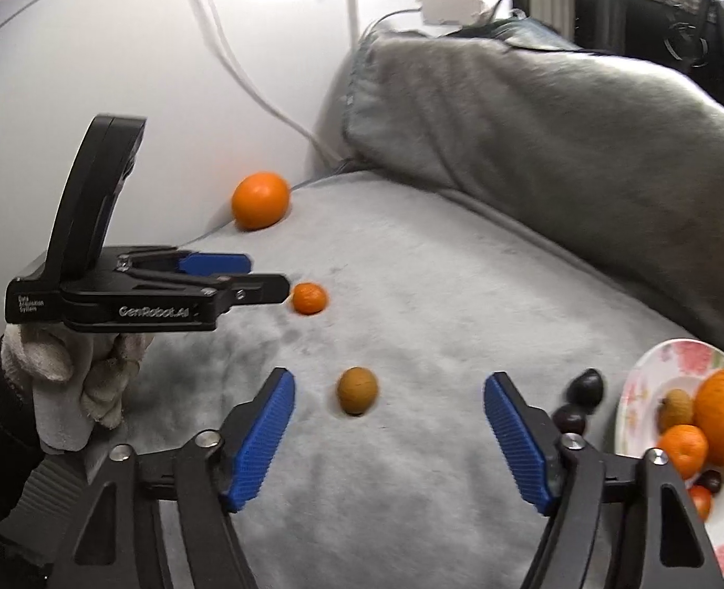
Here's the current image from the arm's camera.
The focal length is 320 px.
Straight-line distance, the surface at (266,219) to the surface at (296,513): 0.298 m.
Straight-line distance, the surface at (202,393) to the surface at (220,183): 0.272 m.
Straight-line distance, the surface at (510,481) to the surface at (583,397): 0.069 m.
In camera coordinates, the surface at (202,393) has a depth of 0.199 m.
